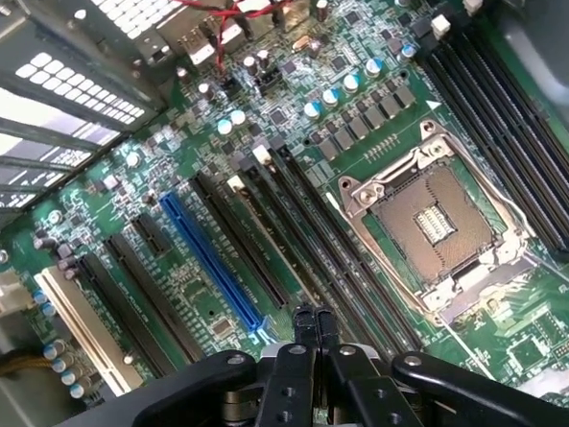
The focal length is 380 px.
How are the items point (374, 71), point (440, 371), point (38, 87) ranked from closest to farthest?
point (440, 371), point (38, 87), point (374, 71)

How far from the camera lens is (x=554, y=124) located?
20.8cm

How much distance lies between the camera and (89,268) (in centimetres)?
21.2

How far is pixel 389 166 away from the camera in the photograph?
211mm

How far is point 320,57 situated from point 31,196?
0.18 m

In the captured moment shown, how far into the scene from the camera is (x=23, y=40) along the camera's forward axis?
0.12m

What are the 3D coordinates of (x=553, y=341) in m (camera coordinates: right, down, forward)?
(0.152, 0.072, 0.211)

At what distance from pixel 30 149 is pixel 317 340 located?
154 millimetres

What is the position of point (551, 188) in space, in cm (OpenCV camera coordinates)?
(14.9, -1.4, 20.8)

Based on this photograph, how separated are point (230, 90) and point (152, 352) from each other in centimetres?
15.4

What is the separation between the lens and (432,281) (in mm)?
211

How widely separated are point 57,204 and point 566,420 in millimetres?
247

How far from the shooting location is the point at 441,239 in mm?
211

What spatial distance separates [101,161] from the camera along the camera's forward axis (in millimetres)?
221

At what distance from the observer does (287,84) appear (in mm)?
215

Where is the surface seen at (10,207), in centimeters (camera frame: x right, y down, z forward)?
(-15.3, -0.3, 20.8)

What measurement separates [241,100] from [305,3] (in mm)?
61

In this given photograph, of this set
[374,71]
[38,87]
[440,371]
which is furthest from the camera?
[374,71]

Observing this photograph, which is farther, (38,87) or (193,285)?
(193,285)

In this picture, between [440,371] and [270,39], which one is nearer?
[440,371]

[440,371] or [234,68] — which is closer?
[440,371]

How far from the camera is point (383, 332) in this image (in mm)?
211
